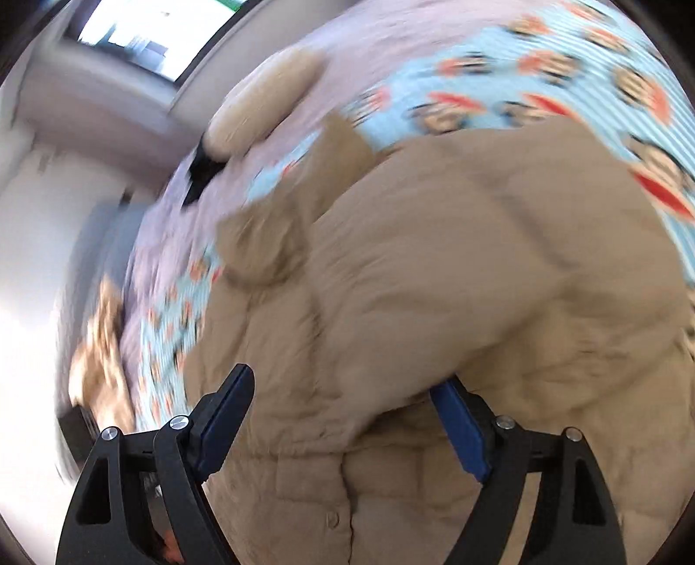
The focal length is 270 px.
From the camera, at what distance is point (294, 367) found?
223mm

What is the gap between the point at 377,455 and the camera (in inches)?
6.15

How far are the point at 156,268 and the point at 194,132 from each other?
1.19 meters

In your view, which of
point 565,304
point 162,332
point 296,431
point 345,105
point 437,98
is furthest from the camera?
point 162,332

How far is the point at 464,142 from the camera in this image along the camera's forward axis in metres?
0.18

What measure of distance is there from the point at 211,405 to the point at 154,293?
100.4cm

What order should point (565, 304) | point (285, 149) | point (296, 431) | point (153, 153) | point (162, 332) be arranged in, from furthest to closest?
point (153, 153) → point (162, 332) → point (285, 149) → point (296, 431) → point (565, 304)

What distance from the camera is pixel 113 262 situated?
40.75 inches

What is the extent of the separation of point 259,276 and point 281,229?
0.06 metres

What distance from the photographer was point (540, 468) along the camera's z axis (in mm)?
54

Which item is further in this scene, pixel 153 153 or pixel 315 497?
pixel 153 153

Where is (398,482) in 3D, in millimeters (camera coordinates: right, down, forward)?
(35, 130, 138)

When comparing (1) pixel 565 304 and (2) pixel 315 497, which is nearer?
(1) pixel 565 304

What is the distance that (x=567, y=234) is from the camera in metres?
0.12

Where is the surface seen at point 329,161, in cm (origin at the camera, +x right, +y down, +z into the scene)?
(-1.6, -11.1, 22.8)

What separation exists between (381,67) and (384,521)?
568 millimetres

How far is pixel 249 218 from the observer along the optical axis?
0.950 feet

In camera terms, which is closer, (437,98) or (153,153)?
(437,98)

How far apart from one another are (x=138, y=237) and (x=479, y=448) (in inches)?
63.46

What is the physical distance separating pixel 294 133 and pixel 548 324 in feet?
1.57

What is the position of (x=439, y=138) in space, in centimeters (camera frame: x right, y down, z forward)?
(7.9, -12.4, 19.7)

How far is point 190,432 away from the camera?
66 millimetres

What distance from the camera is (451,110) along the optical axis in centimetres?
22.9
